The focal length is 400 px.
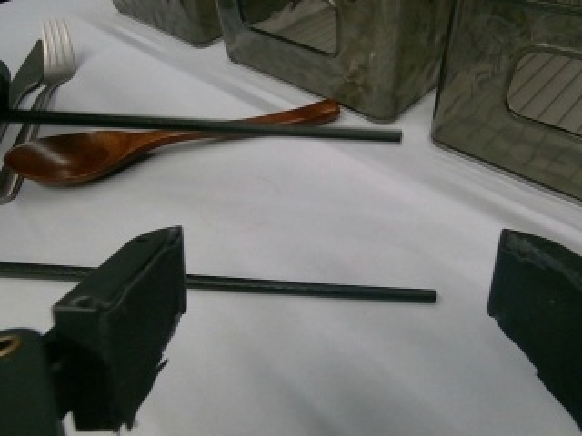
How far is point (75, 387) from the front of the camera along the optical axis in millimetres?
64

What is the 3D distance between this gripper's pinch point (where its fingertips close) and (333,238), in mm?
60

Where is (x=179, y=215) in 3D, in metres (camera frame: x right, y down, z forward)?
(-0.054, -0.001, 0.193)

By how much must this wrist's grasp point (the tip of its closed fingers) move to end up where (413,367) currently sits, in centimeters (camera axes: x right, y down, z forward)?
(3.0, 4.3, 1.8)

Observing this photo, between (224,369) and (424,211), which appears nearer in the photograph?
(224,369)

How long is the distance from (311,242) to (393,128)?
0.091m

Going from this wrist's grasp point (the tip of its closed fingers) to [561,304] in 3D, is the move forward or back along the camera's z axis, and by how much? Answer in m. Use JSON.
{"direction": "back", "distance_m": 0.041}

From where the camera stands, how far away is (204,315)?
0.154 meters

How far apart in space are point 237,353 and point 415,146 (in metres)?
0.137

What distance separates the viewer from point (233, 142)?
8.99 inches

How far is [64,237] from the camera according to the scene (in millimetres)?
192

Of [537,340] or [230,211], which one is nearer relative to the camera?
[537,340]

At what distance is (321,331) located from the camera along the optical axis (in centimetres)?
14.3

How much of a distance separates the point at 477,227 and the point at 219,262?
0.111 metres

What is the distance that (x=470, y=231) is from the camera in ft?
0.541

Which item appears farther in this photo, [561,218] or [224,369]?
[561,218]

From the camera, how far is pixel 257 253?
0.563 ft

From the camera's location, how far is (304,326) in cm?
14.6

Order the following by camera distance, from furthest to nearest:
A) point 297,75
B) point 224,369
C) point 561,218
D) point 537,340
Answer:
point 297,75
point 561,218
point 224,369
point 537,340

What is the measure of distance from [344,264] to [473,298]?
1.97 inches

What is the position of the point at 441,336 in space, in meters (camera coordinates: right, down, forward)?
(0.052, 0.041, 0.136)

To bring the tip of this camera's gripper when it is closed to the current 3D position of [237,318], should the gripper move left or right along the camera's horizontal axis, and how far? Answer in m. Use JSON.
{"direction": "left", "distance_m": 0.031}

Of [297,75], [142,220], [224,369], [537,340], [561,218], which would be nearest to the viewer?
[537,340]

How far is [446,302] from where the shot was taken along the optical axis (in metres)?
0.145

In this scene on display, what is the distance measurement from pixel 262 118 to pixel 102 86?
14.4cm

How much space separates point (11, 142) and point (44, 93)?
0.058 meters

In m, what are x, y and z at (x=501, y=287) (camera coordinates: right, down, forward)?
(0.048, 0.016, 0.089)
